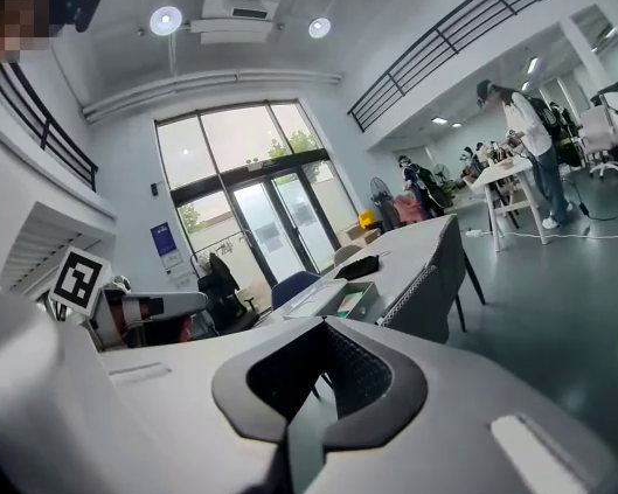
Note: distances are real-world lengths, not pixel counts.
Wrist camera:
Euclidean distance the spot at <425, 132> to the spot at <195, 252> = 6.41 m
depth of the spot at <195, 252> = 2.68 m
farther object (the spot at <421, 329> | the spot at <348, 172>) = the spot at <348, 172>
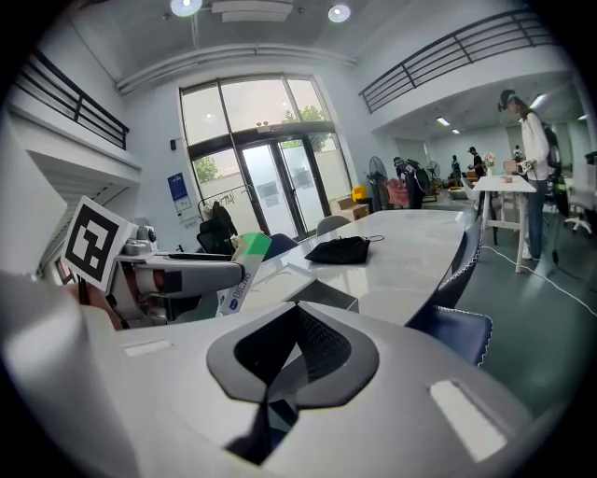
Euclidean distance the spot at <348, 119> to the spot at <300, 115> = 1.21 m
depth of the spot at <324, 185> = 3.25 m
farther object (the spot at <348, 119> | the spot at <411, 154>) = the spot at <411, 154>
